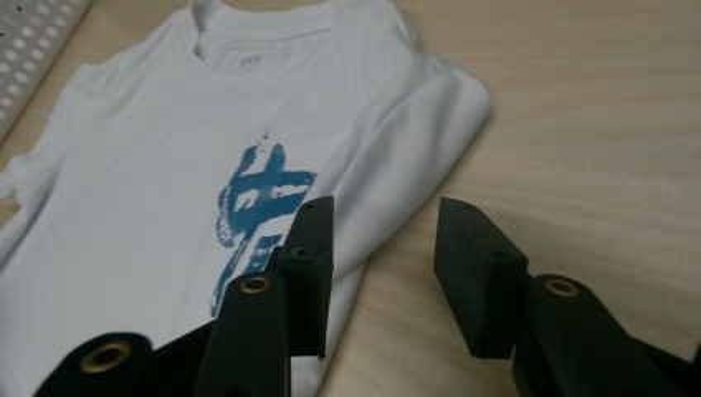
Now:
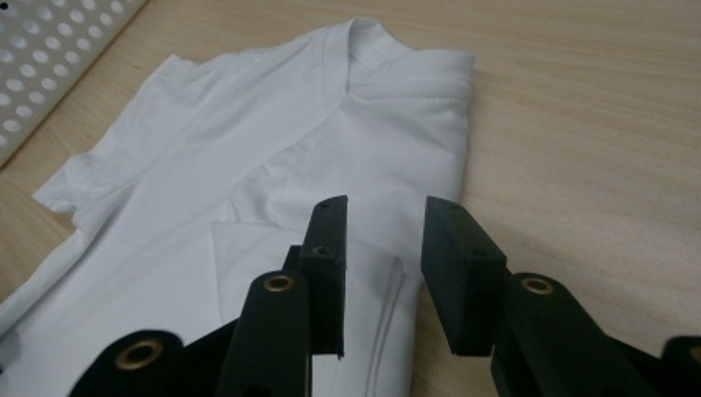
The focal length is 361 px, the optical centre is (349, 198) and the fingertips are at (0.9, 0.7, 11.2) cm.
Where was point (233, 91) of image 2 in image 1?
[124, 77]
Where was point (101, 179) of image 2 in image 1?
[35, 165]
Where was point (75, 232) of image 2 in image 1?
[20, 211]
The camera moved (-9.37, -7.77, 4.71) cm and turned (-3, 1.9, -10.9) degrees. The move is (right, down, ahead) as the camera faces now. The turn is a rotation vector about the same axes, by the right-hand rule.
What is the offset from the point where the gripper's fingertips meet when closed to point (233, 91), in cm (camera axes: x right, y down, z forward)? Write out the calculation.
In image 1: (124, 77)
Lens distortion: small
Corrected for the turn = (124, 77) rotated by (3, -1.9, 10.9) degrees = (132, 9)
Disparity in x = 132 − 233 = -101 px
Pixels from centre = 132 − 349 = -217 px
Depth = (focal length × move right − pixels from centre × move ahead) ÷ disparity = (361 × (-9.37) − (-217) × 4.71) ÷ (-101) = (-3382.57 − (-1022.07)) ÷ (-101) = -2360.5 ÷ (-101) = 23.4 cm
Right of the camera = (x − centre x) × depth ÷ focal length = (233 − 349) × 23.4 ÷ 361 = -7.5 cm
Down from the camera = (y − centre y) × depth ÷ focal length = (91 − 198) × 23.4 ÷ 361 = -6.9 cm
Offset = (right, down, depth) − fingertips = (-7.5, -6.9, 23.4) − (0.9, 0.7, 11.2) = (-8.4, -7.6, 12.2) cm
Between the fingers? no
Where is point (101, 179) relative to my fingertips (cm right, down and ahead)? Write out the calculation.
In image 1: (35, 165)
Lens distortion: small
Corrected for the turn = (35, 165) rotated by (3, -1.9, 10.9) degrees = (24, 82)
Disparity in y = 82 − 179 = -97 px
Pixels from centre = 82 − 198 = -116 px
Depth = (focal length × move down − pixels from centre × move ahead) ÷ disparity = (361 × (-7.77) − (-116) × 4.71) ÷ (-97) = (-2804.97 − (-546.36)) ÷ (-97) = -2258.61 ÷ (-97) = 23.3 cm
Right of the camera ≈ -16.2 cm
Down from the camera ≈ -1.2 cm
Offset = (right, down, depth) − fingertips = (-16.2, -1.2, 23.3) − (0.9, 0.7, 11.2) = (-17.1, -1.9, 12.1) cm
Between the fingers? no
